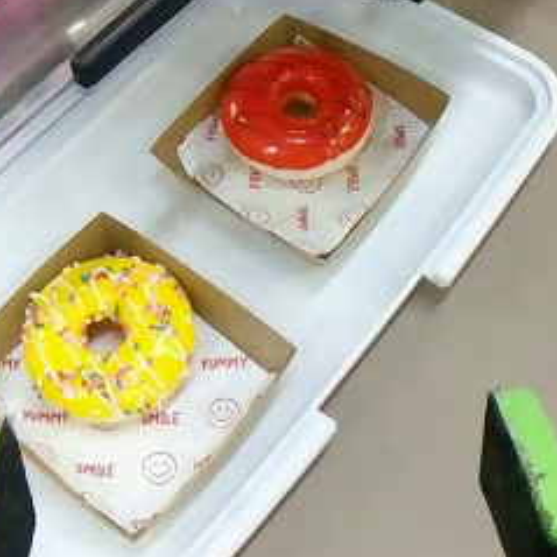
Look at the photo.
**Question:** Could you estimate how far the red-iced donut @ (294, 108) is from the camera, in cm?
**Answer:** 51.7

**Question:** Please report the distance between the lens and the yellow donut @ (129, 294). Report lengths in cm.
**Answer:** 44.4

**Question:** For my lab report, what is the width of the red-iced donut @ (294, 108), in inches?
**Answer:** 3.6

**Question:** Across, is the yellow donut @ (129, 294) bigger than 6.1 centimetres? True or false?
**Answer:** True.

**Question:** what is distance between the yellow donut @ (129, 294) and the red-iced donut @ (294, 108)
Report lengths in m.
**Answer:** 0.158

